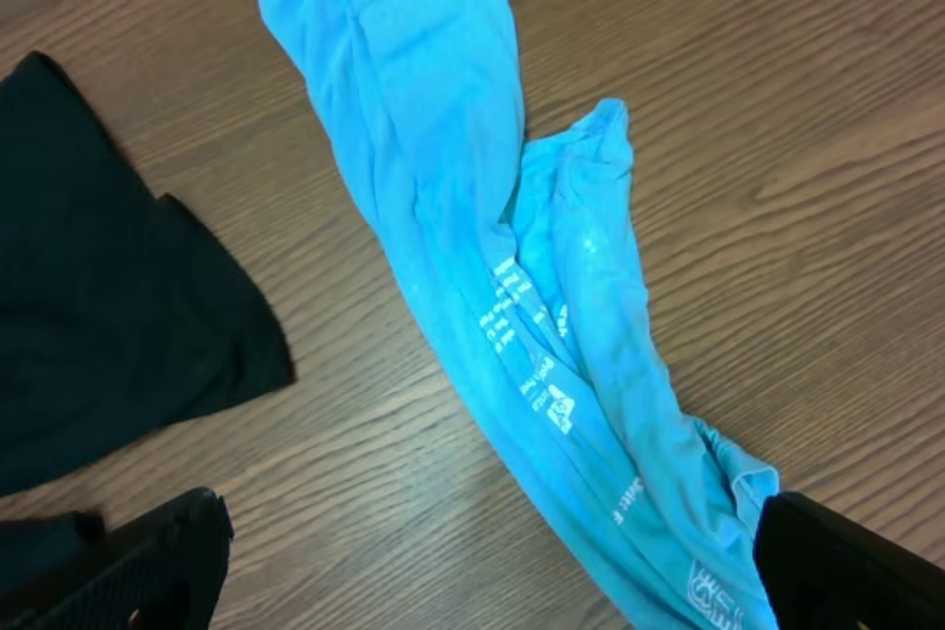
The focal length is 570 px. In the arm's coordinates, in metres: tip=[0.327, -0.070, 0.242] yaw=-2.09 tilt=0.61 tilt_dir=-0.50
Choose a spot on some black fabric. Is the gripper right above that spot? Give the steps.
Black fabric: at (109, 335)
Spot straight below the gripper: (497, 446)
Error right in the image ≈ -0.251 m
Error up in the image ≈ 0.065 m
Image right, in the arm's axes = (cos(yaw), sin(yaw)) = (cos(-2.09), sin(-2.09)) = (-0.496, -0.868)
Image up, in the arm's axes = (-sin(yaw), cos(yaw)) = (0.868, -0.496)
Move = error right * image right + error up * image up = -0.251 * (-0.496, -0.868) + 0.065 * (0.868, -0.496) = (0.181, 0.186) m
New position = tip + move = (0.327, -0.070) + (0.181, 0.186) = (0.508, 0.116) m
Distance to move = sqrt(0.181^2 + 0.186^2) = 0.260 m
Lined up (within 0.02 m)? 0.260 >= 0.02, so no
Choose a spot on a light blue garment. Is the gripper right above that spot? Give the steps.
Light blue garment: at (494, 212)
Spot straight below the gripper: (497, 446)
Error right in the image ≈ -0.003 m
Error up in the image ≈ 0.141 m
Image right, in the arm's axes = (cos(yaw), sin(yaw)) = (cos(-2.09), sin(-2.09)) = (-0.496, -0.868)
Image up, in the arm's axes = (-sin(yaw), cos(yaw)) = (0.868, -0.496)
Move = error right * image right + error up * image up = -0.003 * (-0.496, -0.868) + 0.141 * (0.868, -0.496) = (0.124, -0.067) m
New position = tip + move = (0.327, -0.070) + (0.124, -0.067) = (0.451, -0.137) m
Distance to move = sqrt(0.124^2 + (-0.067)^2) = 0.141 m
Lined up (within 0.02 m)? 0.141 >= 0.02, so no
